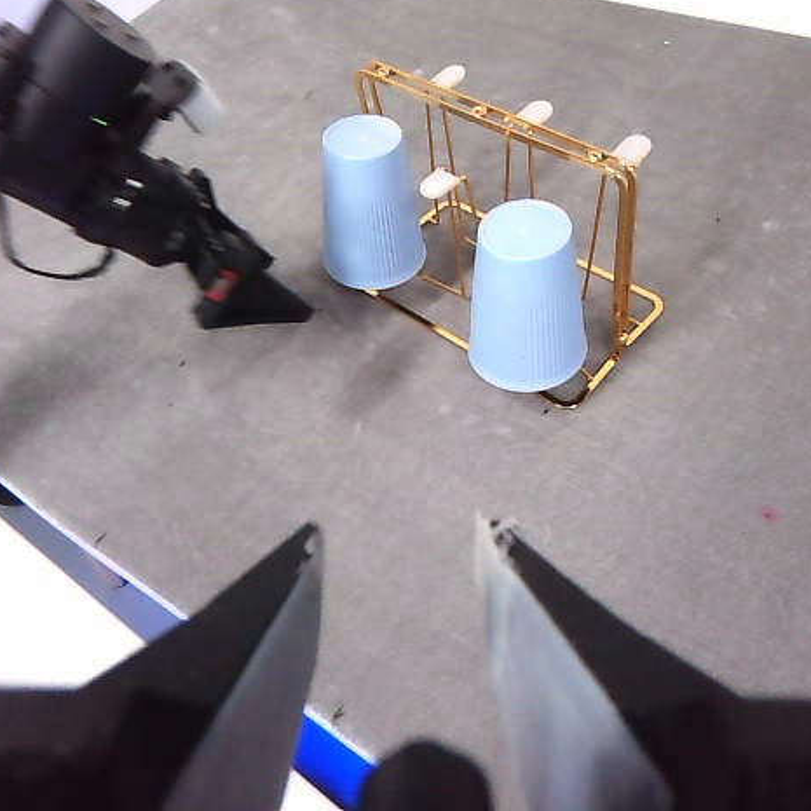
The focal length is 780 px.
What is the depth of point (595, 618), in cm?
9.7
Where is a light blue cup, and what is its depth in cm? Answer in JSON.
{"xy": [374, 236], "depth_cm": 54.1}
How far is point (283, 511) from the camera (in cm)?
54.5
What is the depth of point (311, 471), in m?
0.562
